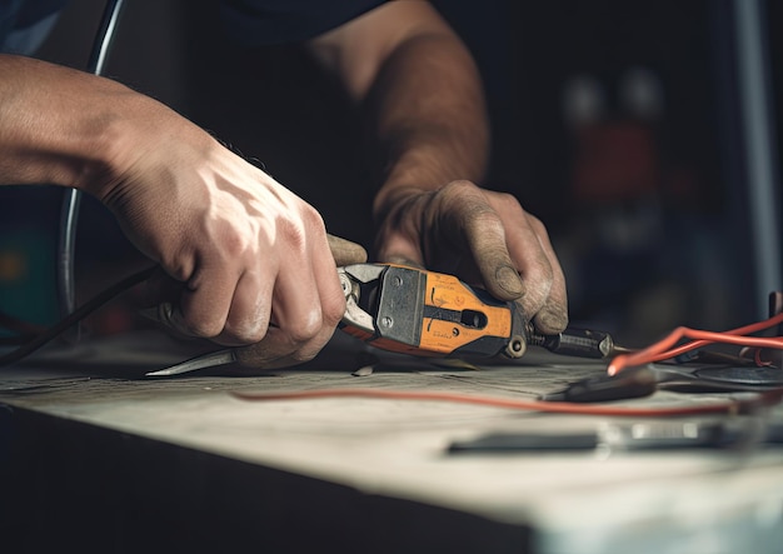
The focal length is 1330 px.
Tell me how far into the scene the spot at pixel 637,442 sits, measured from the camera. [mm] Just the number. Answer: 476
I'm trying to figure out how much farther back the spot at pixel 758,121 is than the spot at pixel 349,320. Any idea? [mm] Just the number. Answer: 138
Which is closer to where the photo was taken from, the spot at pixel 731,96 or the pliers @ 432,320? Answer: pliers @ 432,320
